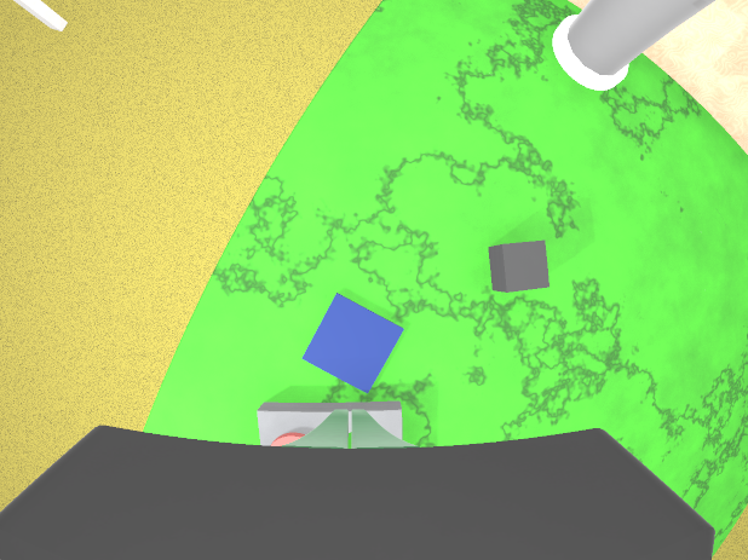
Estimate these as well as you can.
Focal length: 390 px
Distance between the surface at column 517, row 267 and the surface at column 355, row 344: 151 millimeters
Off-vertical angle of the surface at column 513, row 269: 90°
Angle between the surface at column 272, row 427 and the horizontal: 0°
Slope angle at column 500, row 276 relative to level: 89°
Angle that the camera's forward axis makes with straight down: 1°
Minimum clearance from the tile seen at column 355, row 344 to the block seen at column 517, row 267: 87 millimeters
